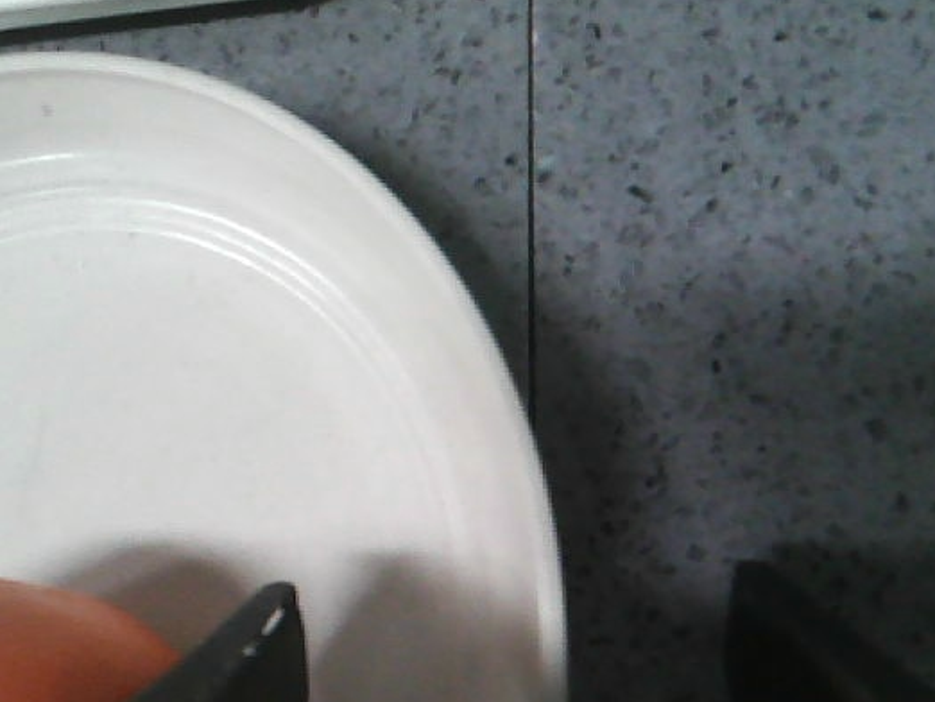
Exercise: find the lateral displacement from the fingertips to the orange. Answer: left 0.058 m
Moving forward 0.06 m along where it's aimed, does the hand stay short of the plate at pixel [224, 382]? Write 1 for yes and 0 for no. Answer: 0
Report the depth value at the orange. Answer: about 0.106 m
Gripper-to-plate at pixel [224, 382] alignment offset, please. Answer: left 0.053 m, then up 0.019 m
